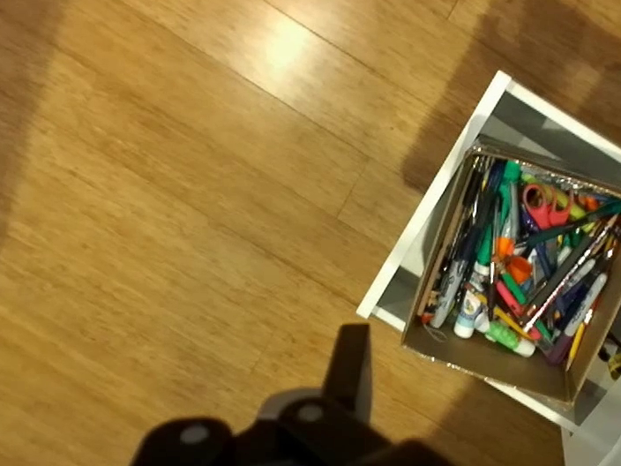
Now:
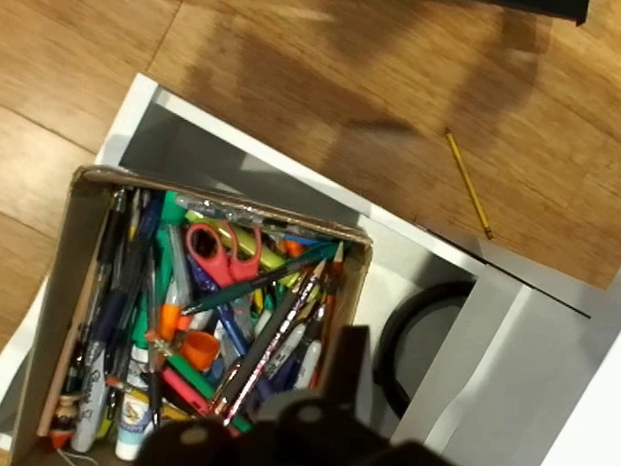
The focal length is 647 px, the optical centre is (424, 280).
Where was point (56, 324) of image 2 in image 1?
[438, 246]
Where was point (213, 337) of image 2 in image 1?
[528, 261]
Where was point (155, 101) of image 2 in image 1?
[506, 89]
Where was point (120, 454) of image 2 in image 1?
[457, 332]
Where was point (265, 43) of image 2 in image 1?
out of view
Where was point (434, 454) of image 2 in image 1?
on the gripper
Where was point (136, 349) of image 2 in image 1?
[478, 265]
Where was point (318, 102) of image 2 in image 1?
[586, 47]
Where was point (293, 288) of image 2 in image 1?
[589, 233]
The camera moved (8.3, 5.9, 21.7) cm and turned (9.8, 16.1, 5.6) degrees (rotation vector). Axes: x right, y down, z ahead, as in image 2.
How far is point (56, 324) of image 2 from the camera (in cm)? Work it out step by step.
In image 1: (438, 246)
Lens distortion: small
Without the rotation = (438, 246) rotated by (-9.8, -16.1, -5.6) degrees = (254, 366)
Shift in x = 254 - 56 = 198 px
Pixels from centre = 254 - 424 = -170 px
Depth = (focal length * move right - pixels from centre * move ahead) / shift = (647 * 8.3 - (-170) * 21.7) / 198 = (5370.1 - (-3689)) / 198 = 9059.1 / 198 = 45.8 cm
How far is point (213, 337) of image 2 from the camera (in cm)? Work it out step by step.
In image 1: (528, 261)
Lens distortion: small
Without the rotation = (528, 261) rotated by (-9.8, -16.1, -5.6) degrees = (348, 371)
Shift in x = 348 - 213 = 135 px
Pixels from centre = 348 - 424 = -76 px
Depth = (focal length * move right - pixels from centre * move ahead) / shift = (647 * 8.3 - (-76) * 21.7) / 135 = (5370.1 - (-1649.2)) / 135 = 7019.3 / 135 = 52.0 cm
